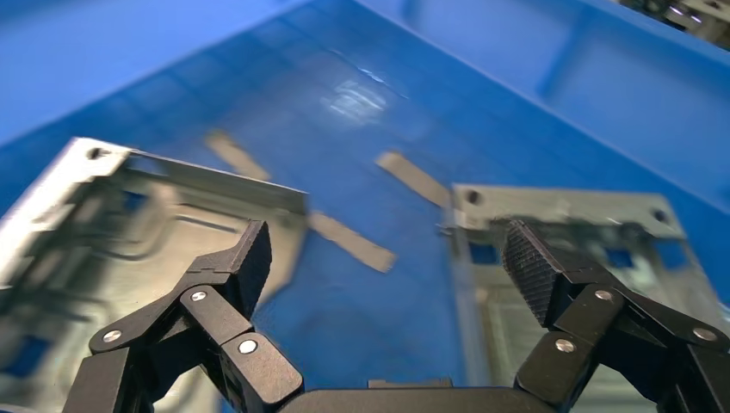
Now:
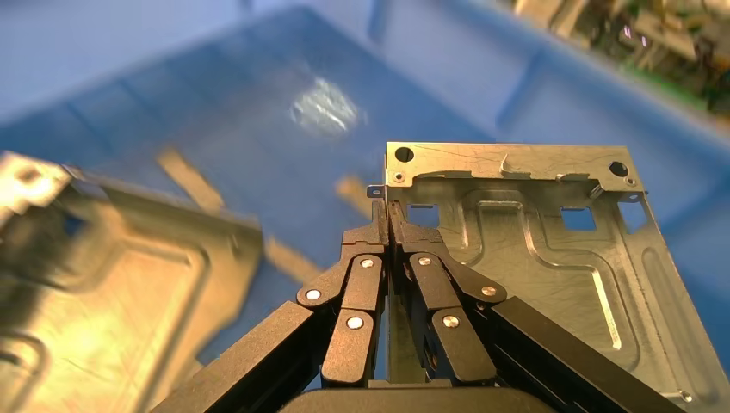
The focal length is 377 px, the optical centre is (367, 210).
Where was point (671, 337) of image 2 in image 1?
out of view
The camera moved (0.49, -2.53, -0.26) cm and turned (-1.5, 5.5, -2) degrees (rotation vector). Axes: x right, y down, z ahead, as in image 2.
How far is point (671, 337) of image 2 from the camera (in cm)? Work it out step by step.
Match in image 1: out of view, so can't triangulate
Estimated depth: about 14.3 cm
